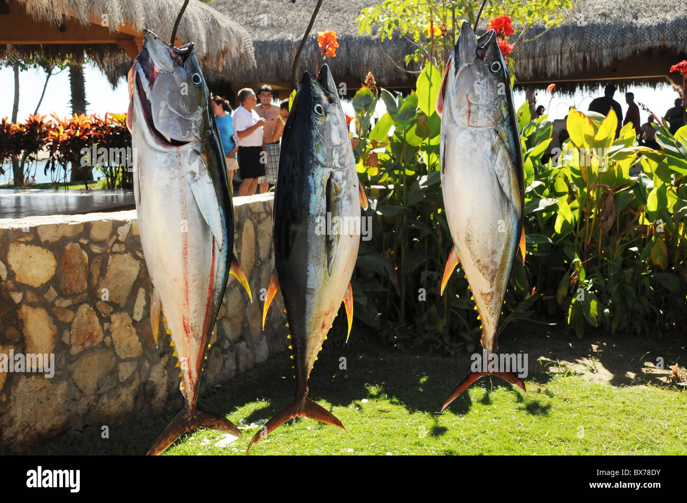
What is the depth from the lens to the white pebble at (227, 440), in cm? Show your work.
Edge pixels: (215, 446), (233, 435)
Physical size across the view ≈ 12.6 cm
Size in pixels = √((233 - 215)² + (446 - 435)²) = 21 px
Focal length ≈ 600 px
Depth = focal length · physical size / size in pixels = 600 · 12.6 / 21 = 360.0 cm
